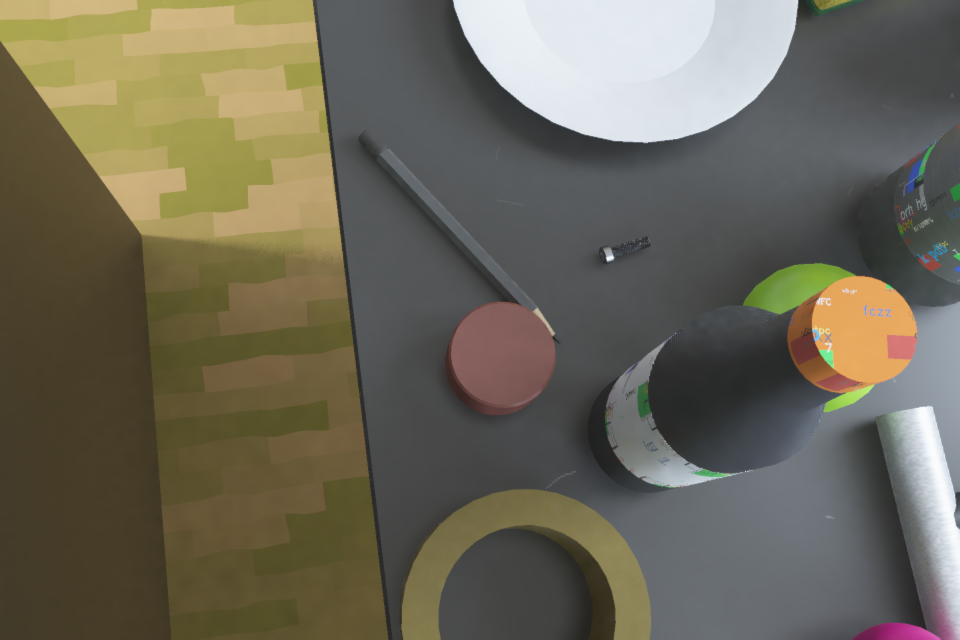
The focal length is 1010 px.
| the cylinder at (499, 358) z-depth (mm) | 474 |
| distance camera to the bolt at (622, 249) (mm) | 514 |
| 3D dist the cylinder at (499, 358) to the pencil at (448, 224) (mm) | 78 |
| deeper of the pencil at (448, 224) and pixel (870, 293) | pencil at (448, 224) |
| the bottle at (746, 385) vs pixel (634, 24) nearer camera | bottle at (746, 385) |
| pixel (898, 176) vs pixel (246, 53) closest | pixel (898, 176) |
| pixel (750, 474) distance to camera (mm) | 501 |
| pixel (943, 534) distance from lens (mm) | 477 |
